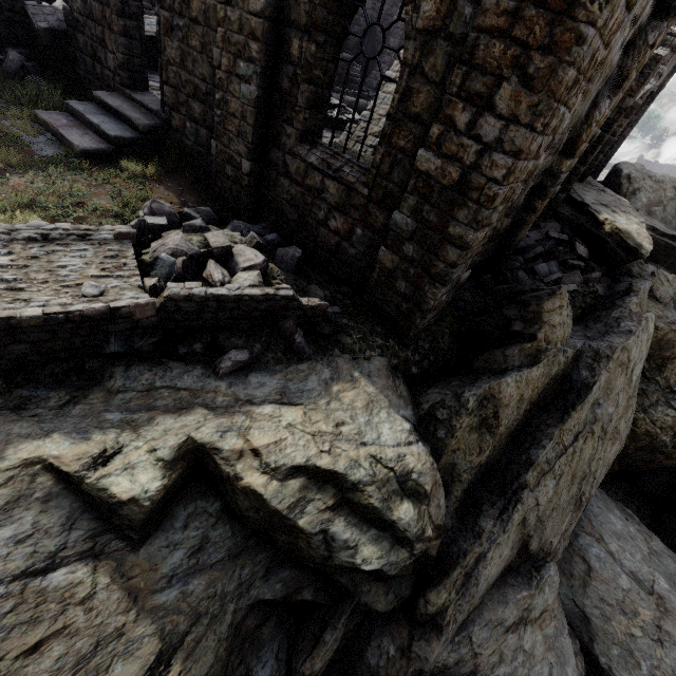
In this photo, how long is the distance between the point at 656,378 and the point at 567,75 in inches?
551

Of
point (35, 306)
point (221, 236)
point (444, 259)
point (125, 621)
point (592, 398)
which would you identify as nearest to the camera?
point (125, 621)

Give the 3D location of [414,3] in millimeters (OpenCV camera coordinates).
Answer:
(1051, -4590, 4641)

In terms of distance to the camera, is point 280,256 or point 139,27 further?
point 139,27

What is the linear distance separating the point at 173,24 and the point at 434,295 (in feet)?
27.8

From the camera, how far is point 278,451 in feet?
14.5

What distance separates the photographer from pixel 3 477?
3.37 meters

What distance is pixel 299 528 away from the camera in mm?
4172

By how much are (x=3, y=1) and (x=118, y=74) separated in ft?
18.5

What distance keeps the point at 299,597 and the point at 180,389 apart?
336cm

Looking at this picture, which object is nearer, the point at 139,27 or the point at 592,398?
the point at 592,398

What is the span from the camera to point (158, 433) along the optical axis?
13.5 feet

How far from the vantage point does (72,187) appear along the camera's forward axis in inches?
281

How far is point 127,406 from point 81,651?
2.40 m

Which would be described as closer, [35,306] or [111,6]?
[35,306]

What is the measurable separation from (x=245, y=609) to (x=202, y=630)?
0.62 meters

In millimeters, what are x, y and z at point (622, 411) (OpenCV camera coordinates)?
(9159, 2362, 10875)

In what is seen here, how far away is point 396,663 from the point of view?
4.93 metres

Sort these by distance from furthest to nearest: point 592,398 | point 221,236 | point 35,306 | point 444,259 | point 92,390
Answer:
point 592,398, point 221,236, point 444,259, point 92,390, point 35,306

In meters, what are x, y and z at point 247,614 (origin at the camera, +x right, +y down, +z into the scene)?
(-1.16, 3.56, 4.35)

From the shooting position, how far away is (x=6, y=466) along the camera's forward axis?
345 cm

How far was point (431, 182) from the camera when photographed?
16.7ft

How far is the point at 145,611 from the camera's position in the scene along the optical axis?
361 cm
